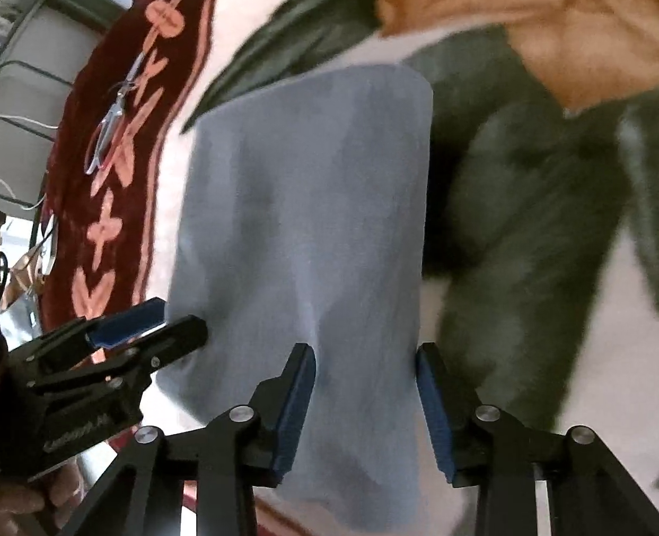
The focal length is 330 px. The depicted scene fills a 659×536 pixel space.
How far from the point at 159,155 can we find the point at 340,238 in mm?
279

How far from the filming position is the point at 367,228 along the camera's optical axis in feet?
0.394

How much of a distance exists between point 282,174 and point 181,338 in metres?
0.097

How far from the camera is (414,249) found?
116 mm

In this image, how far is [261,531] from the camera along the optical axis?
7.57 inches

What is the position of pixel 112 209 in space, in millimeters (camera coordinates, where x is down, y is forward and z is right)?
(-72, 342, -277)

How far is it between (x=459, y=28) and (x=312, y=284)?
199 mm

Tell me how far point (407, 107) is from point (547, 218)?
0.081 m

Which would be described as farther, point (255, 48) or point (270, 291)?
point (255, 48)

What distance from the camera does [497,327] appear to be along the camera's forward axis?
13.2 cm

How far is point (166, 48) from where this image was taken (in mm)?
356

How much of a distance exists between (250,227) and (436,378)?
0.365 ft

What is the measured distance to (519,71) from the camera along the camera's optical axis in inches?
5.56

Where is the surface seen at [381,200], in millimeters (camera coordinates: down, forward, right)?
(-25, 119, 19)

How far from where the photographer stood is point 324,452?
120 millimetres

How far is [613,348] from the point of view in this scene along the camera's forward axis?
102 millimetres

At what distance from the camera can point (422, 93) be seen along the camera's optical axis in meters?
0.125

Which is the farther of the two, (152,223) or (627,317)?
(152,223)

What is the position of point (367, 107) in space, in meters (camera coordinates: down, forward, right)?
(-0.067, 0.126, 0.014)

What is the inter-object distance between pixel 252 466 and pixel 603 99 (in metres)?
0.220

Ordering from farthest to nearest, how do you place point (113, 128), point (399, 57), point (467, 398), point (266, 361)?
1. point (113, 128)
2. point (399, 57)
3. point (266, 361)
4. point (467, 398)

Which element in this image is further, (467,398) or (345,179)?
(345,179)

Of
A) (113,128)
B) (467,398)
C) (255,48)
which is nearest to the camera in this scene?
(467,398)
